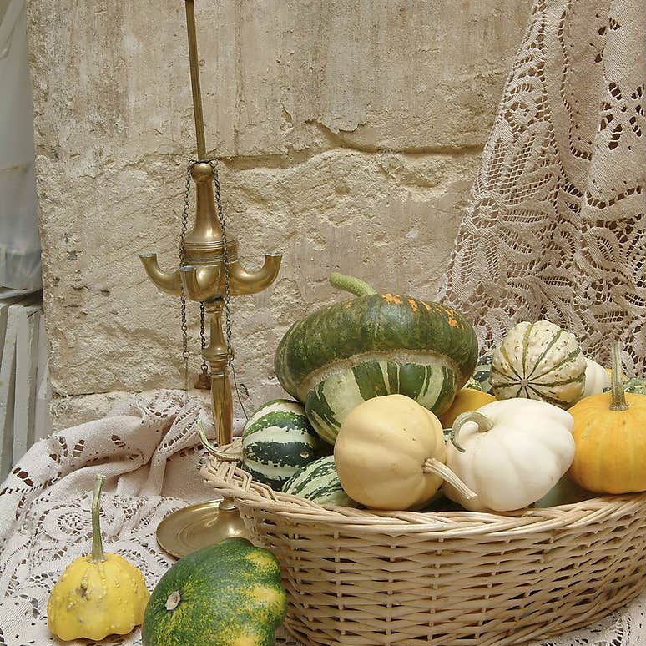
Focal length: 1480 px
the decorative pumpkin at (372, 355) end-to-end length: 16.0 centimetres.
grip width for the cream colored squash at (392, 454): 8.3 centimetres.
